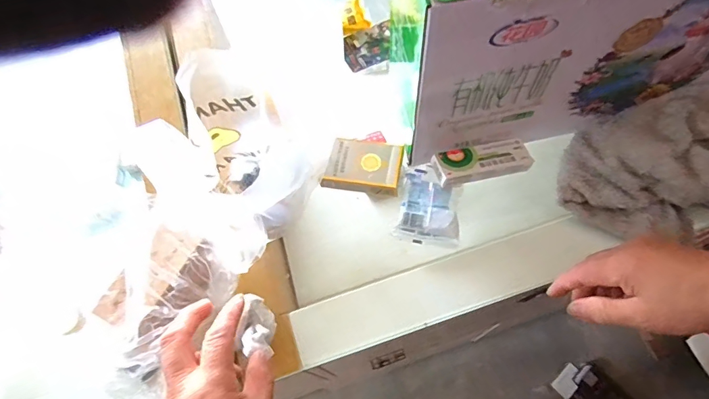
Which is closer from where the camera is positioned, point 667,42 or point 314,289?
point 667,42

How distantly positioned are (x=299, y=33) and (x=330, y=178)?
16.78 inches

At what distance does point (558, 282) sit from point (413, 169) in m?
0.196

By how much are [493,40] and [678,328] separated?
25.6cm

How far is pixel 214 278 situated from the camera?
1.322 feet

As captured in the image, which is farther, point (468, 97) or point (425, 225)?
point (425, 225)

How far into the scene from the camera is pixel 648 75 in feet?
1.464

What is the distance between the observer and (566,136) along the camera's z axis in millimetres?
506

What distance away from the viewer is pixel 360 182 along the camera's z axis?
18.87 inches

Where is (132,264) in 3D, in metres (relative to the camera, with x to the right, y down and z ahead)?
(-0.193, 0.057, 0.386)

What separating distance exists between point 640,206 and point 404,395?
98.6 cm

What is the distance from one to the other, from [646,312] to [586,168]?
0.610 feet

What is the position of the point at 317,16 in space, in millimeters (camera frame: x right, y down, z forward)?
(-66, -327, 794)

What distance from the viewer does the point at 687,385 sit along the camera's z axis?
111.0cm

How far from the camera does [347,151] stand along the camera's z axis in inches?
19.39

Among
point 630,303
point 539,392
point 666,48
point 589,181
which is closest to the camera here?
point 630,303

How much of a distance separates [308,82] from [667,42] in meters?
0.533

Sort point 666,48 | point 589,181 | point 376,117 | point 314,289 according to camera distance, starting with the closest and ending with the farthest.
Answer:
1. point 666,48
2. point 589,181
3. point 314,289
4. point 376,117

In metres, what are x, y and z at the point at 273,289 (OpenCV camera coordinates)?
(-0.095, 0.106, 0.515)

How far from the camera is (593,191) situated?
45.4cm

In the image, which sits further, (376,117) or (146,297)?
(376,117)

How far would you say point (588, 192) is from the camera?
0.454 meters

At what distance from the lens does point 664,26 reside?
37.6 cm
